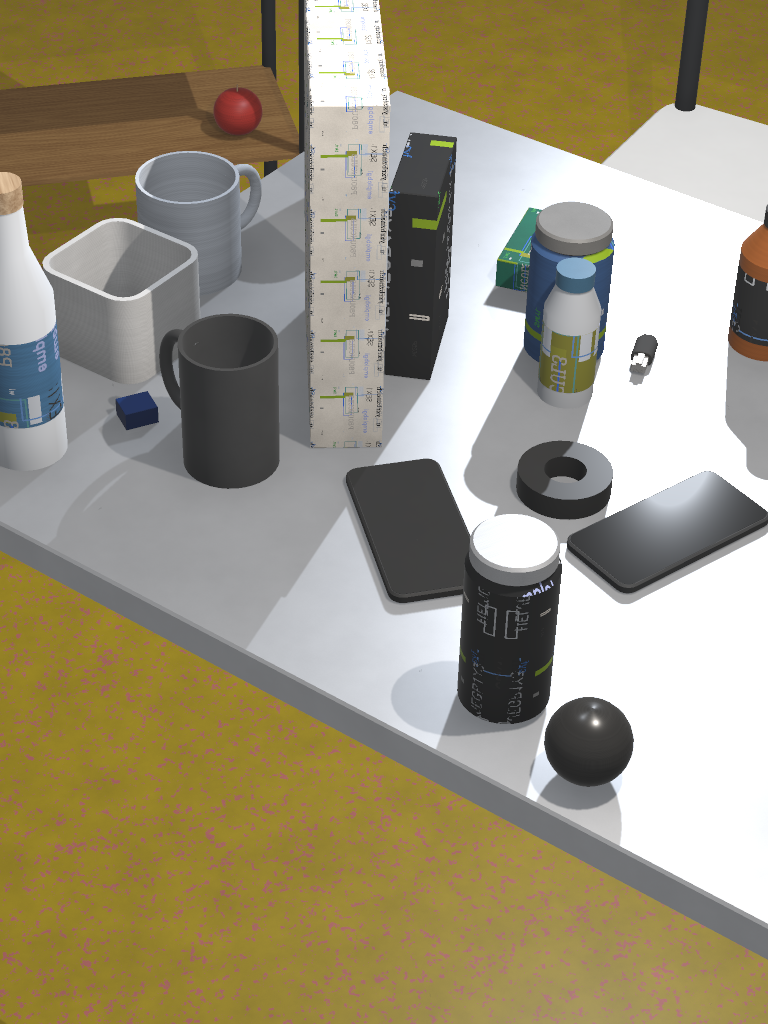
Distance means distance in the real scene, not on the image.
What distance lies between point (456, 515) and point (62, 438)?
1.004 ft

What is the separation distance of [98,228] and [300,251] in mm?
202

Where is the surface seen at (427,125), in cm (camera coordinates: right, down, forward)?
(4.1, -36.8, 201.5)

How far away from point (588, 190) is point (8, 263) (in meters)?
0.639

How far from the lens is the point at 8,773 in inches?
98.81

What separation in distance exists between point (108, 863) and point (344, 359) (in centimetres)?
102.0

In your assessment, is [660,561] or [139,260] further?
[139,260]

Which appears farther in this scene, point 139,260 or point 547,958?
point 547,958

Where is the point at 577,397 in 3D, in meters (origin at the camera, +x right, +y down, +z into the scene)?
(0.152, -0.090, 1.663)

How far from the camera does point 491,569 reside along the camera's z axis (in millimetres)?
1311

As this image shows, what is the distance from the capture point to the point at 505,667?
135.4 cm

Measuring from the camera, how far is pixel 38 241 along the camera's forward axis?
342.1 cm

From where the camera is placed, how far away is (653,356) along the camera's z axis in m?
1.712

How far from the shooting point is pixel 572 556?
152.8 cm

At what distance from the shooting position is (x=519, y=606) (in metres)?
1.321

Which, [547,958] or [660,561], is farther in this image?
[547,958]

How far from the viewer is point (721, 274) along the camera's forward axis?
182.3 centimetres
